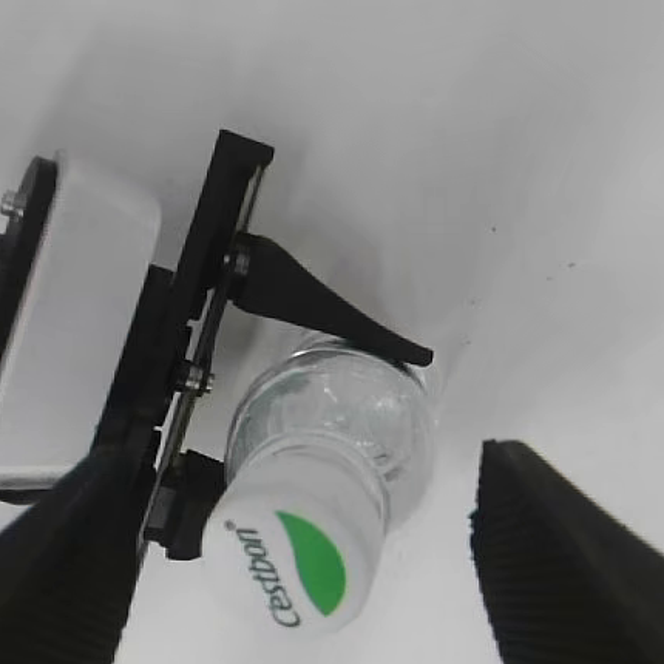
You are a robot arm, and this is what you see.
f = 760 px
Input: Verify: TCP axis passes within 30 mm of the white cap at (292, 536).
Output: yes
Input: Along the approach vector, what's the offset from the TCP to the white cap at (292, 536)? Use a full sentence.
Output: The white cap at (292, 536) lies ahead of the gripper tips, along the gripper axis, by 0.007 m.
